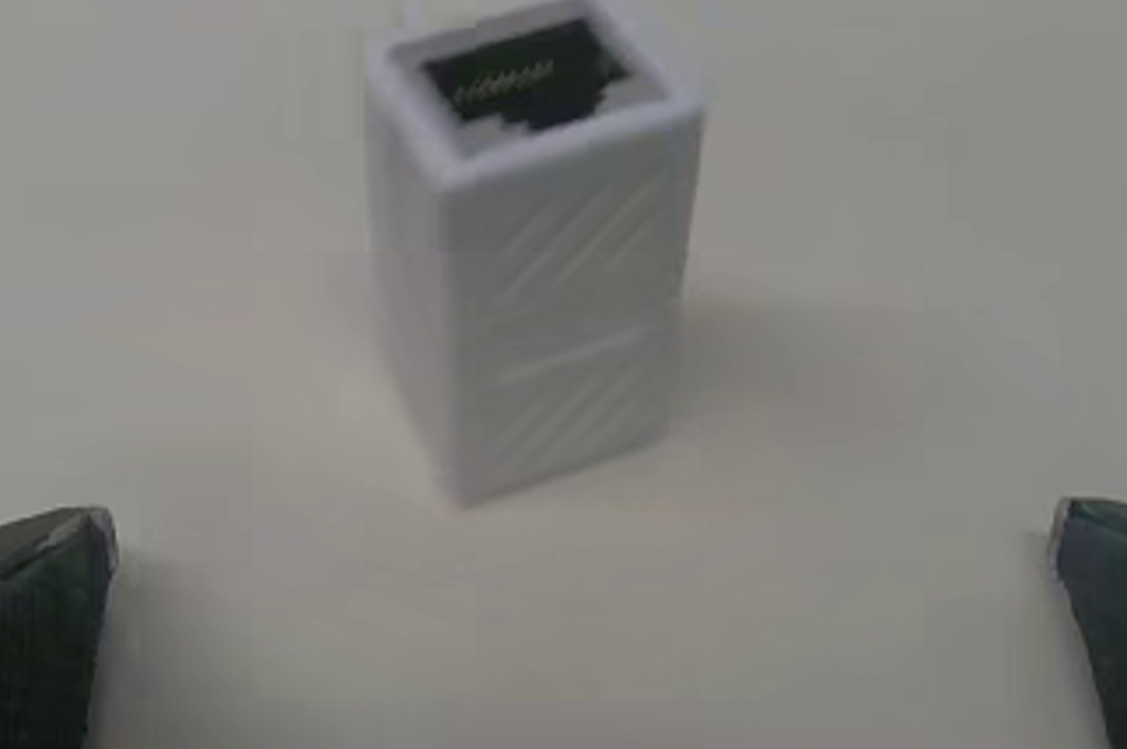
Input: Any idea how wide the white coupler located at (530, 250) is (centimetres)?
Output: 2.4
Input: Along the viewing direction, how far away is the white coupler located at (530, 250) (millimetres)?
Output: 96
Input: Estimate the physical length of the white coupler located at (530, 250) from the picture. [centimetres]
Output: 3.7
